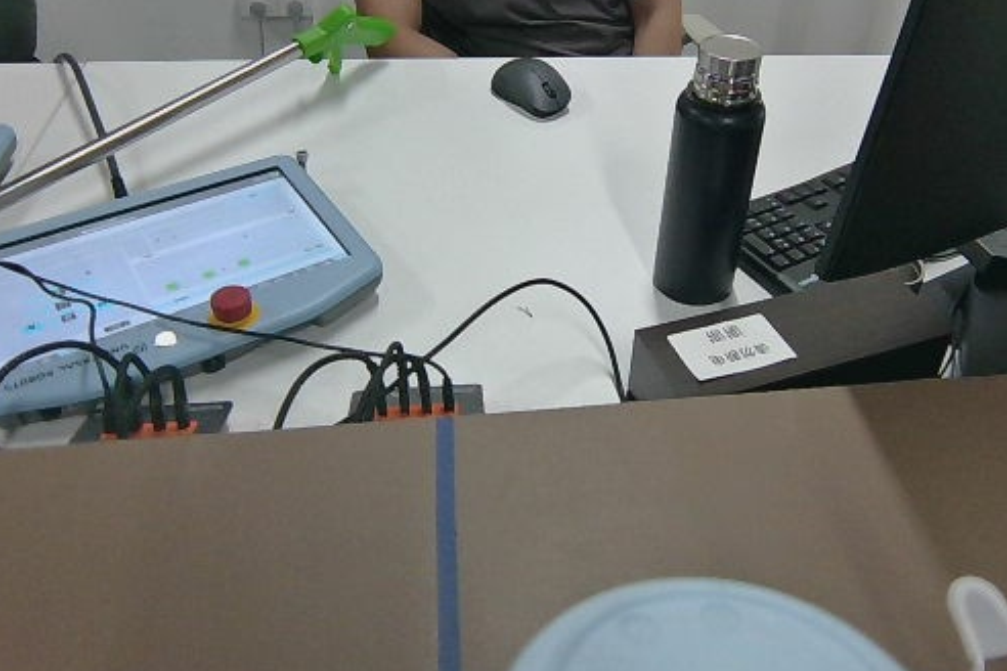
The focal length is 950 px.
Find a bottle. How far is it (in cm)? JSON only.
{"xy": [717, 111], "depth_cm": 71.0}
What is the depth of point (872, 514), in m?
0.515
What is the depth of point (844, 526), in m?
0.508
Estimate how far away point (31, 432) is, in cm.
64.0
